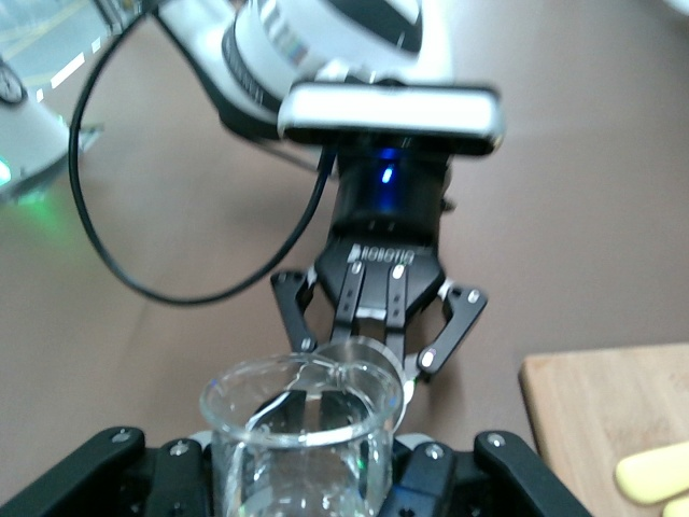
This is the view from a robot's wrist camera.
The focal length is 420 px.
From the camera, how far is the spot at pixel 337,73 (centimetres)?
23.7
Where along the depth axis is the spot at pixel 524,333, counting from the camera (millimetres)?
325
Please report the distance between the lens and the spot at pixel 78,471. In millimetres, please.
89
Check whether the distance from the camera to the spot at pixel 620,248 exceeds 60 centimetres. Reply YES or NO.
NO
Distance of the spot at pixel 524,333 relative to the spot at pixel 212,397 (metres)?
0.265
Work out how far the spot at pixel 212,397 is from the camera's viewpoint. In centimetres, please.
13.3
